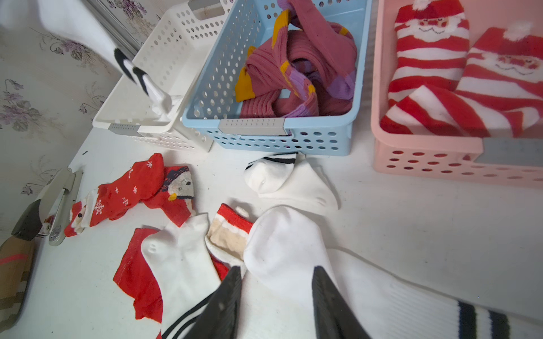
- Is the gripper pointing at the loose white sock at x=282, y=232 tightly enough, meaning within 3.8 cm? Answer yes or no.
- no
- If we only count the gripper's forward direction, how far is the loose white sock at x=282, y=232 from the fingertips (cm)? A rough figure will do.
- approximately 10 cm
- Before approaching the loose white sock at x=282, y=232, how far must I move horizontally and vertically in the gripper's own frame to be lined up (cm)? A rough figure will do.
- right by 1 cm, then down by 7 cm
